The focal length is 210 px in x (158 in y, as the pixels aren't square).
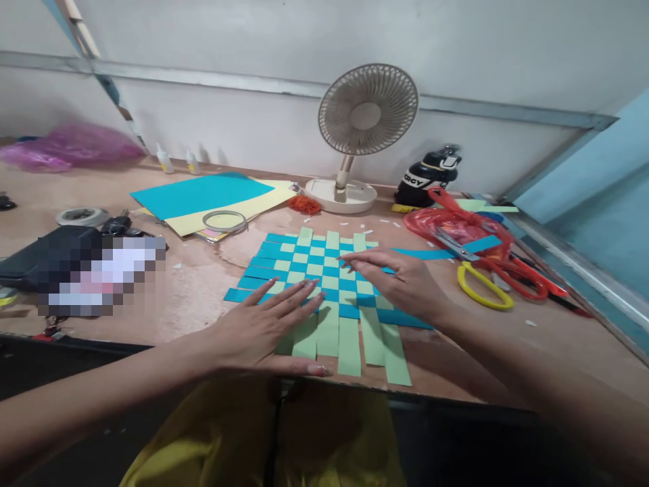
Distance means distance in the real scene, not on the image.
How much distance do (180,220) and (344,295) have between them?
364mm

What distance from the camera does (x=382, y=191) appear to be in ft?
2.119

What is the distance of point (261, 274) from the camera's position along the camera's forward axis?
339 millimetres

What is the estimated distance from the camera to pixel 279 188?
551 mm

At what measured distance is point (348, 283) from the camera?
1.166 ft

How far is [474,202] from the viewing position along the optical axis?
0.499 m

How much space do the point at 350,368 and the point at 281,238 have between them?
28.6cm

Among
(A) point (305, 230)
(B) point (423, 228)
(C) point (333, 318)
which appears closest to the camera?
(C) point (333, 318)

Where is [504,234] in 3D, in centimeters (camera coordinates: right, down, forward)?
(35.6, -2.4, 47.3)

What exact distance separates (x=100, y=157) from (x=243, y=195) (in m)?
0.533

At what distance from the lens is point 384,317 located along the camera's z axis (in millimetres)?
316

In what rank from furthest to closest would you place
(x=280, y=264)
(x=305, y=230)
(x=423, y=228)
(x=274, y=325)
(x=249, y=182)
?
1. (x=249, y=182)
2. (x=423, y=228)
3. (x=305, y=230)
4. (x=280, y=264)
5. (x=274, y=325)

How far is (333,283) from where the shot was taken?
1.143 ft

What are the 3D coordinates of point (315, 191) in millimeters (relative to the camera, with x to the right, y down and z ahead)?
(-24, -173, 532)

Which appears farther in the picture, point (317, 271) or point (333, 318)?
point (317, 271)

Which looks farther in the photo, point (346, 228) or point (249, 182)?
point (249, 182)

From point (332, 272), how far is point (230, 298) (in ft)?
0.558

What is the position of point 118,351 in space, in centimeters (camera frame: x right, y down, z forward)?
(-22.0, 15.3, 20.3)

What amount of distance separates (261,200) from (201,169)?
1.034 ft

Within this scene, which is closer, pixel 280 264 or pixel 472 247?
pixel 280 264

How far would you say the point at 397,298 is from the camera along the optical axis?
8.88 inches

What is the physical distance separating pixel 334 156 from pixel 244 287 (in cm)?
52.7

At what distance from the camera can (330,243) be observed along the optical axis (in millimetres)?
426
